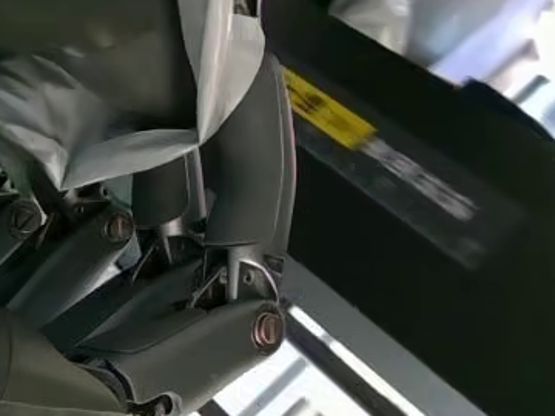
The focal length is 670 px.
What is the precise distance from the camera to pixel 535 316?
28.6cm

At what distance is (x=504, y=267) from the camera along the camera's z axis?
11.82 inches

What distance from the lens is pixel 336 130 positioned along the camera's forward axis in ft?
1.137

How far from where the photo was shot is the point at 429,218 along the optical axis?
0.315 m

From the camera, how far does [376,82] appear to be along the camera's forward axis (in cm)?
37.0

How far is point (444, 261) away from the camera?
30.1 cm

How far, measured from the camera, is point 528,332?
0.282m

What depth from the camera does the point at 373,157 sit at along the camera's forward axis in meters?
0.336

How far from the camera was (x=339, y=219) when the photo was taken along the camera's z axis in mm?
312
